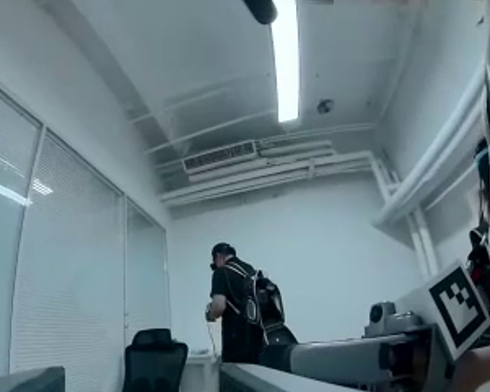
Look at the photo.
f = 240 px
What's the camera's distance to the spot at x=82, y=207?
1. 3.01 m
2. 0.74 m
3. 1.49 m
3. 1.49 m
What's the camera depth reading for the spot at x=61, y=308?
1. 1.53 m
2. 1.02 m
2. 1.02 m
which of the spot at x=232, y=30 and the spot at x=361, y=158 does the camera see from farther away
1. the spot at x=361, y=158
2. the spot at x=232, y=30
1. the spot at x=361, y=158
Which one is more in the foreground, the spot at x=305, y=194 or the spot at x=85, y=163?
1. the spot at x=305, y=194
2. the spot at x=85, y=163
2. the spot at x=85, y=163
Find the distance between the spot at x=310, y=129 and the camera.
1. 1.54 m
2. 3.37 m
2. 3.37 m
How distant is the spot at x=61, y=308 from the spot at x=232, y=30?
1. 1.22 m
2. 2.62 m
2. 2.62 m
